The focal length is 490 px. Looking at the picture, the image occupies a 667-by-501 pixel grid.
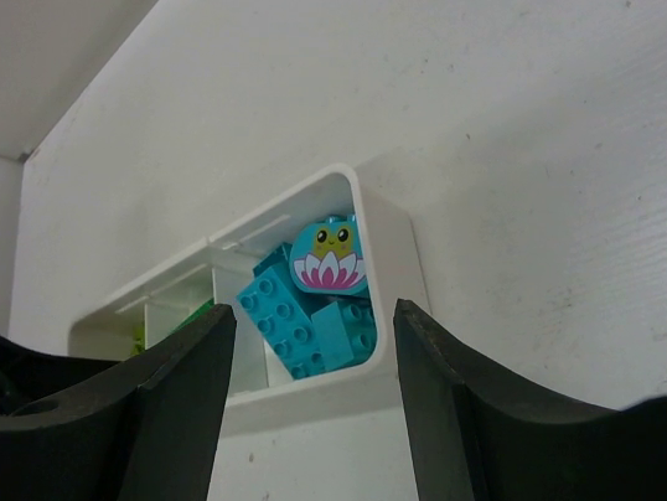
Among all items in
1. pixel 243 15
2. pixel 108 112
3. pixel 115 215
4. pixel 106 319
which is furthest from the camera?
pixel 108 112

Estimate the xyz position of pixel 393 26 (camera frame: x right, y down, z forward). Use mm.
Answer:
(37, -140, 304)

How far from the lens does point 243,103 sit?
0.398 meters

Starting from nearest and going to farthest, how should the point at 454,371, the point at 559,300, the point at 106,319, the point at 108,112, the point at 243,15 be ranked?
1. the point at 454,371
2. the point at 559,300
3. the point at 106,319
4. the point at 243,15
5. the point at 108,112

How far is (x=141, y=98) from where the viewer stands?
0.534 metres

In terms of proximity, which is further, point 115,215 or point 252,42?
point 115,215

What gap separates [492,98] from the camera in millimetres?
250

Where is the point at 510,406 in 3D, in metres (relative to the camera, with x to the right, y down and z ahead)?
(0.026, 0.023, 0.073)

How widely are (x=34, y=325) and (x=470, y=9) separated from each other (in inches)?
25.27

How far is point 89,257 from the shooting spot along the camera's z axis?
55.4 cm

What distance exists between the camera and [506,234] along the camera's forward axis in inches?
9.16

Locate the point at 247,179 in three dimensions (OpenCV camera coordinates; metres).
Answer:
(-0.066, -0.055, 0.376)

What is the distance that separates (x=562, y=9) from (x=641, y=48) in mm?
45

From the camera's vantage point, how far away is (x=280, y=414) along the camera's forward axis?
30.9cm

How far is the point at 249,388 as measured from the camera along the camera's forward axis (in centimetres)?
30.0

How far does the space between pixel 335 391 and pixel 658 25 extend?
0.237 m

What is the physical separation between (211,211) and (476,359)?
1.096ft

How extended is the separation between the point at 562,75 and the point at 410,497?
21.6 cm

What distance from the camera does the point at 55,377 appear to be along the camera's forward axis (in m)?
0.313

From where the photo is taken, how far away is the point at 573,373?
20.4cm

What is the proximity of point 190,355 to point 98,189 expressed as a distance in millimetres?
538

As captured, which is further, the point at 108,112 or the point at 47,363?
the point at 108,112

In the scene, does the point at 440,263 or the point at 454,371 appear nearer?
the point at 454,371
